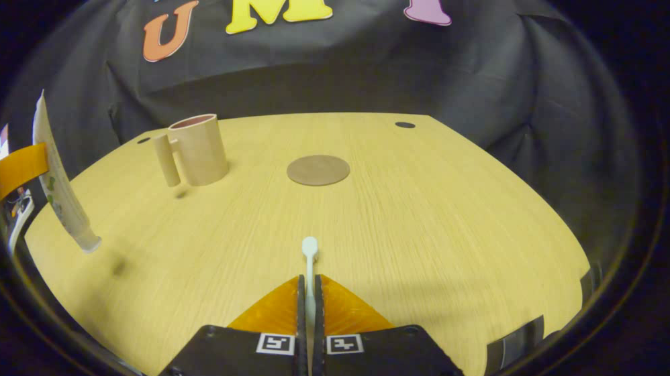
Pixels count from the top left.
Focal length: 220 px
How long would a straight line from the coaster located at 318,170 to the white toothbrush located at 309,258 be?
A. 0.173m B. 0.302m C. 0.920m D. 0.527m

A.

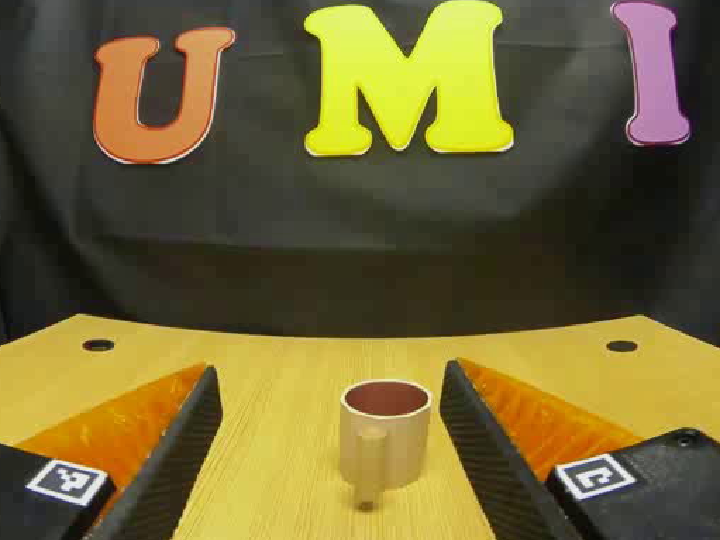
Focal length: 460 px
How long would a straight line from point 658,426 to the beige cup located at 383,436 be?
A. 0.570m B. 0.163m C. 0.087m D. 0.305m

D.

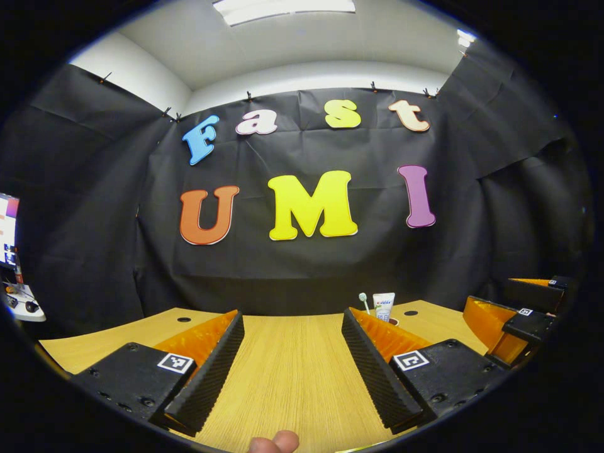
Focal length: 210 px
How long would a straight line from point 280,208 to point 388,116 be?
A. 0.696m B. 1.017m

A.

